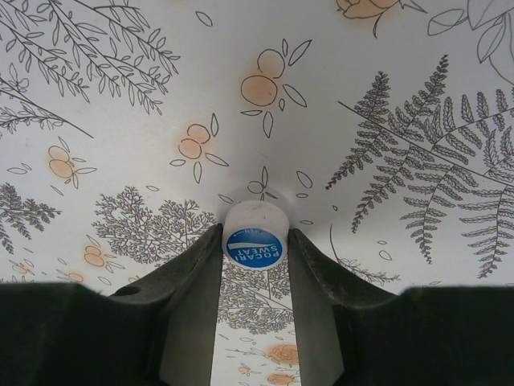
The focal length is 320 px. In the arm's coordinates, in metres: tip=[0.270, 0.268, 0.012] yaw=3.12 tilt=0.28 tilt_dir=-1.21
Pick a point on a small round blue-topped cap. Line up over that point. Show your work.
Small round blue-topped cap: pixel (254, 237)
Spot straight below the gripper: (254, 232)
Offset right in the image ≈ 0.002 m
Offset up in the image ≈ 0.009 m
Image right, in the arm's axes = (cos(yaw), sin(yaw)) = (cos(3.12), sin(3.12)) = (-1.000, 0.022)
Image up, in the arm's axes = (-sin(yaw), cos(yaw)) = (-0.022, -1.000)
Move = offset right * image right + offset up * image up = 0.002 * (-1.000, 0.022) + 0.009 * (-0.022, -1.000) = (-0.002, -0.009) m
Goal = tip + move = (0.270, 0.268) + (-0.002, -0.009) = (0.268, 0.259) m
Length of the move = sqrt((-0.002)^2 + (-0.009)^2) = 0.009 m
Lined up to begin with (within 0.02 m)? 0.009 < 0.02, so yes
